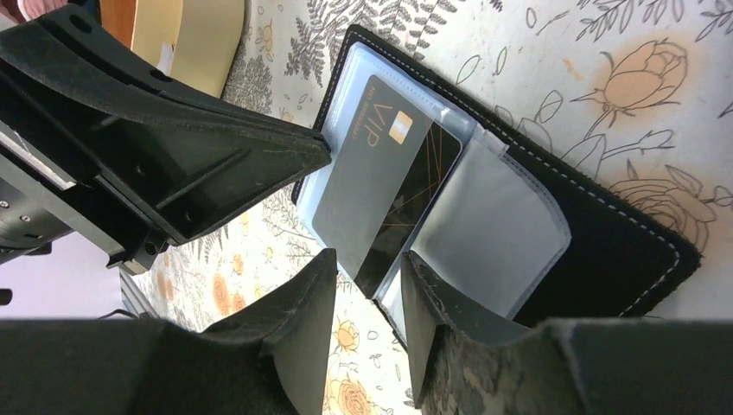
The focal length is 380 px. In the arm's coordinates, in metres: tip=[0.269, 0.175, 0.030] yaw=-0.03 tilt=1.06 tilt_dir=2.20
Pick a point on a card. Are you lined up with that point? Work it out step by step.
Card: at (380, 190)
Going straight down, the gripper lands at: (391, 252)
Error right in the picture ≈ -0.006 m
Error up in the picture ≈ 0.026 m
Picture right, in the arm's axes = (cos(yaw), sin(yaw)) = (cos(-0.03), sin(-0.03)) = (1.000, -0.030)
Picture up, in the arm's axes = (-sin(yaw), cos(yaw)) = (0.030, 1.000)
Move = error right · picture right + error up · picture up = -0.006 · (1.000, -0.030) + 0.026 · (0.030, 1.000) = (-0.005, 0.026) m
Goal = tip + move = (0.269, 0.175) + (-0.005, 0.026) = (0.264, 0.201) m
Length of the move = √((-0.005)² + 0.026²) = 0.026 m
Lined up (within 0.02 m)? 0.026 ≥ 0.02, so no
